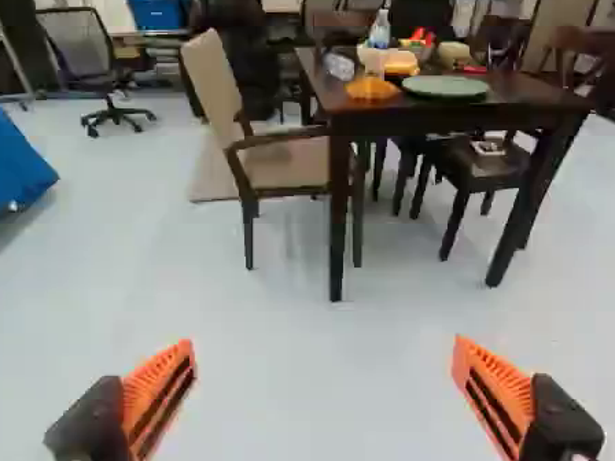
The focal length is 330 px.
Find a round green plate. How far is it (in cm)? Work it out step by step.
Pixel: (445, 89)
Opposite edges: (402, 83), (489, 88)
Apparent size = √((489 − 402)² + (88 − 83)²) = 87 px
Physical size ≈ 24.8 cm
Depth = focal length × physical size / apparent size = 330 × 24.8 / 87 = 94.1 cm
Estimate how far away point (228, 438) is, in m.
0.923
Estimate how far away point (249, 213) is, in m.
1.280
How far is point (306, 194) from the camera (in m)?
1.262
